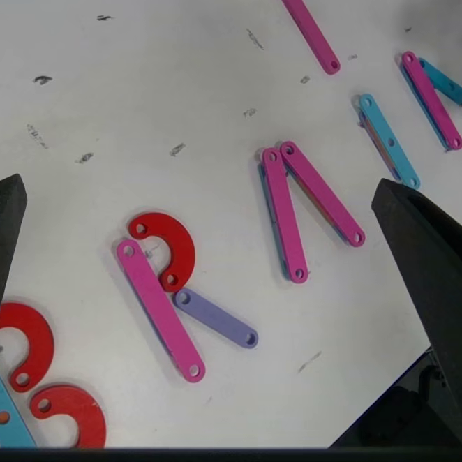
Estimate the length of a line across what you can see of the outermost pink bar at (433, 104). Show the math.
True size ~ 13.0 cm
Opposite edges: (404, 52), (458, 149)
Apparent size = sqrt((458 - 404)**2 + (149 - 52)**2) = 111 px
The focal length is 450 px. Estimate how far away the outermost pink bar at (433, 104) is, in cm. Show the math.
Depth = focal length * true size / apparent size = 450 * 13.0 / 111 = 52.7 cm
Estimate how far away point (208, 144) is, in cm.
42.6
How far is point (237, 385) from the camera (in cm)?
39.3
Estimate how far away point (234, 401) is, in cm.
39.0
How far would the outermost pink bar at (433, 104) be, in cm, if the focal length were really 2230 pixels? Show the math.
Depth = focal length * true size / apparent size = 2230 * 13.0 / 111 = 261.2 cm
